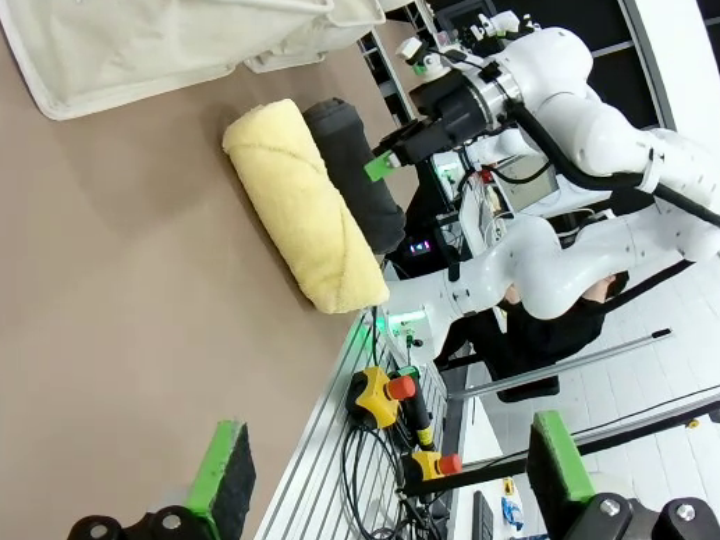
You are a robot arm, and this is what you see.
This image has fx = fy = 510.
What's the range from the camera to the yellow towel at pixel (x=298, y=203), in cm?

Around 45.4 cm.

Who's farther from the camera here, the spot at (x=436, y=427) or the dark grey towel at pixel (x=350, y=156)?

Probably the spot at (x=436, y=427).

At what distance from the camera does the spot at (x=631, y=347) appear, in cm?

It's about 112.8 cm away.

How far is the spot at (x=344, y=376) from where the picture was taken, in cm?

Roughly 82.7 cm.

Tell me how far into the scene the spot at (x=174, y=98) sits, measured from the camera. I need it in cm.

It's about 40.8 cm away.

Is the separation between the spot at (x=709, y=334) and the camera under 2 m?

no

